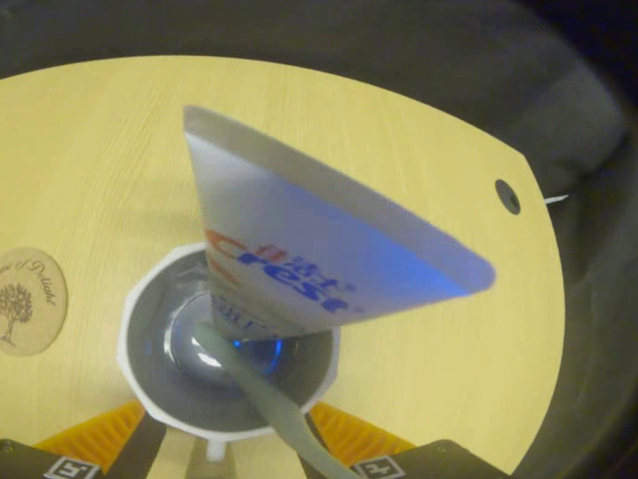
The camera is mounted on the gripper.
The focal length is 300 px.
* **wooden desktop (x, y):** (24, 159)
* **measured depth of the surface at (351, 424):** 10.5 cm
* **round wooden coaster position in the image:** (22, 300)
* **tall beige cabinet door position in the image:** tall beige cabinet door not found
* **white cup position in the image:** (141, 388)
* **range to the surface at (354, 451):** 8.0 cm
